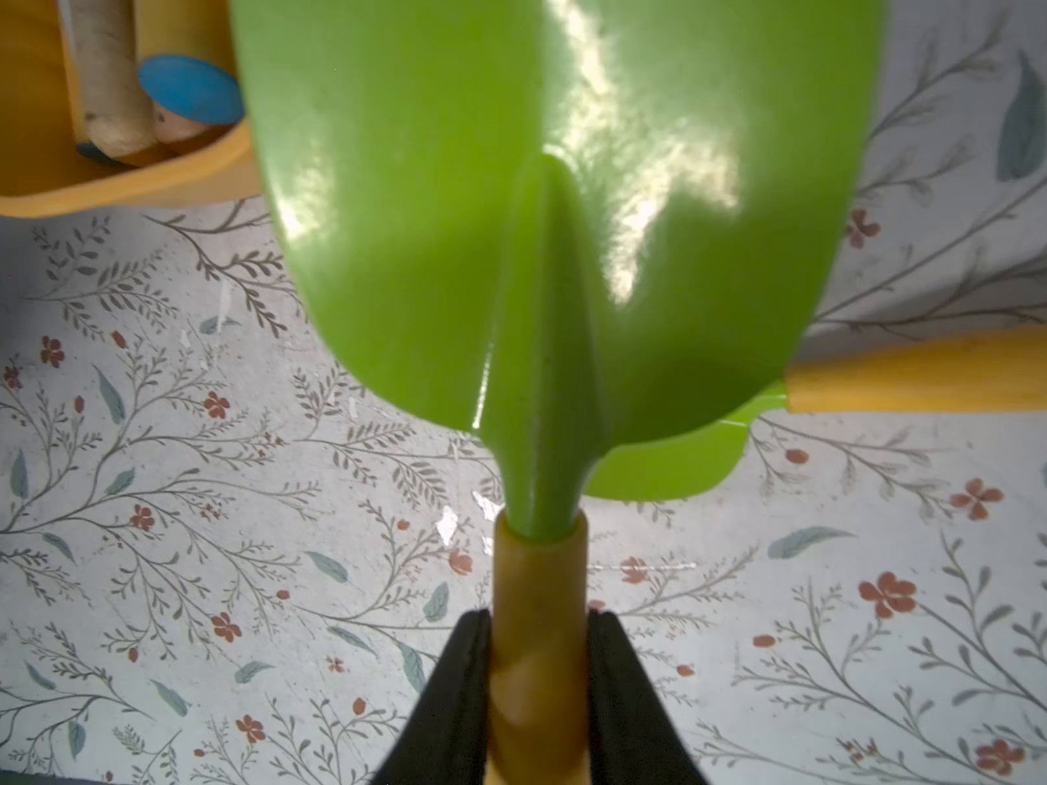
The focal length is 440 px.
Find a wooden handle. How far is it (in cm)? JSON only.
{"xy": [1031, 364], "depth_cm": 12.6}
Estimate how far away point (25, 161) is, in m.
0.174
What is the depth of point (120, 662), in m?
0.278
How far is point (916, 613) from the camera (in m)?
0.180
